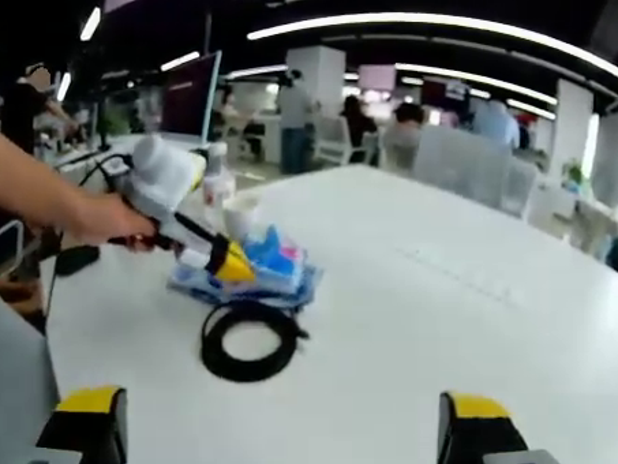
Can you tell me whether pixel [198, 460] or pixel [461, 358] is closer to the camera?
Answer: pixel [198, 460]
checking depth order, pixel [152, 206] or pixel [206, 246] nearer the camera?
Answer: pixel [152, 206]
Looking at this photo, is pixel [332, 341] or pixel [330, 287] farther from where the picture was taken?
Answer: pixel [330, 287]
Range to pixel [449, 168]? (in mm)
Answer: 1185
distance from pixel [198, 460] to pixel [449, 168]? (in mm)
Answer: 1340
